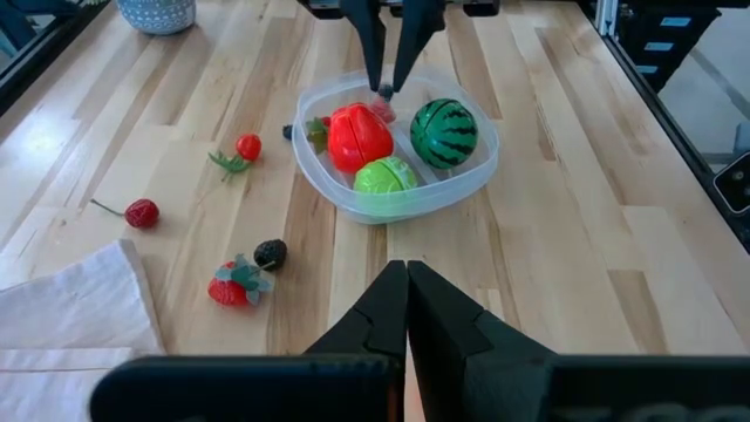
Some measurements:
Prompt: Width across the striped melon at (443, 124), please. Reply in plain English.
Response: 2.2 in wide.

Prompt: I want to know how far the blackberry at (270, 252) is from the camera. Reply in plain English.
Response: 11.6 in, roughly.

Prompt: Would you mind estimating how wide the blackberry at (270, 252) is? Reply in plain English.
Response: Probably around 1.0 in.

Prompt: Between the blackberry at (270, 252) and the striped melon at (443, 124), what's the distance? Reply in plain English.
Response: That's roughly 6.9 in.

